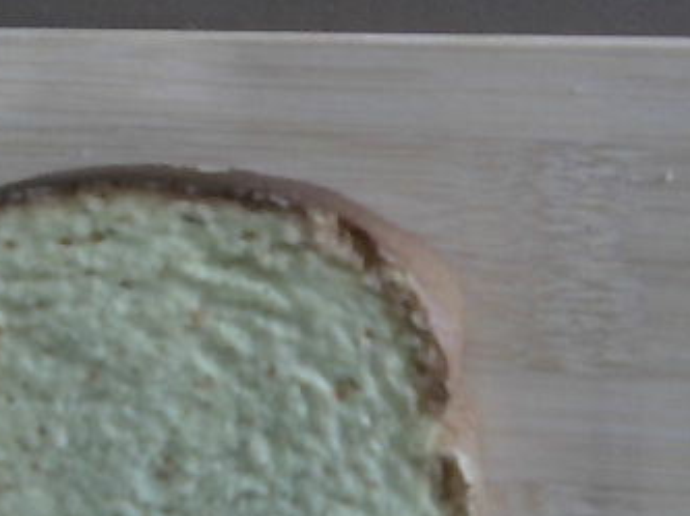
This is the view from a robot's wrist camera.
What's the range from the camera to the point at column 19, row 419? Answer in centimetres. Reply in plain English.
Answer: 15.4 cm, roughly.
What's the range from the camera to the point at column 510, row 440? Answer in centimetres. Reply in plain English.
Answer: 16.4 cm, roughly.
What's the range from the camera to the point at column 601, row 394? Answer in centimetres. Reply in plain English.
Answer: 16.0 cm, roughly.
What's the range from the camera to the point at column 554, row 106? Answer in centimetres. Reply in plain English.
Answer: 15.6 cm, roughly.
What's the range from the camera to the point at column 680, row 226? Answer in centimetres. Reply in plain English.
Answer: 15.5 cm, roughly.
